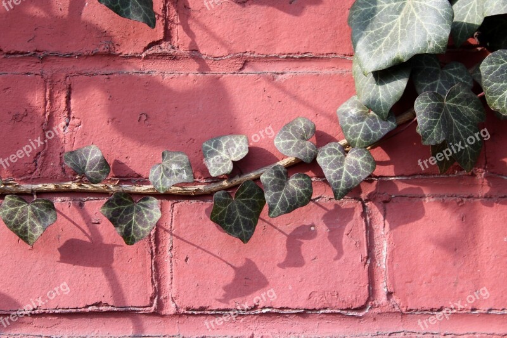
What's the depth to the brick at (x=271, y=260)? (Unit: meters) Use a full sentence. The camera depth at the brick at (x=271, y=260) is 0.48 meters.
What's the depth to the heart-shaped leaf at (x=452, y=122)? (Unit: meters) Use a full sentence. The camera depth at the heart-shaped leaf at (x=452, y=122) is 0.46 meters.
What's the depth to the small leaf at (x=438, y=75)? (Unit: meters) Use a full sentence. The camera depth at the small leaf at (x=438, y=75) is 0.47 meters.
What's the depth to the spot at (x=184, y=267)? (Unit: meters) Use a full sentence. The camera depth at the spot at (x=184, y=267) is 0.48 meters.
What's the depth to the spot at (x=330, y=224)? (Unit: meters) Use a full sentence. The camera depth at the spot at (x=330, y=224) is 0.48 meters.
What's the depth to the spot at (x=164, y=174)? (Unit: meters) Use a full sentence. The camera depth at the spot at (x=164, y=174) is 0.47 meters.
the depth at the spot at (x=224, y=215)? (Unit: meters) Use a full sentence. Relative to the camera, the spot at (x=224, y=215) sits at a depth of 0.47 meters.
Determine the distance from the spot at (x=224, y=215) to the small leaf at (x=438, y=75). (Unit: meters) Use a full sentence. Measured in 3D, the distance from the spot at (x=224, y=215) to the small leaf at (x=438, y=75) is 0.16 meters.
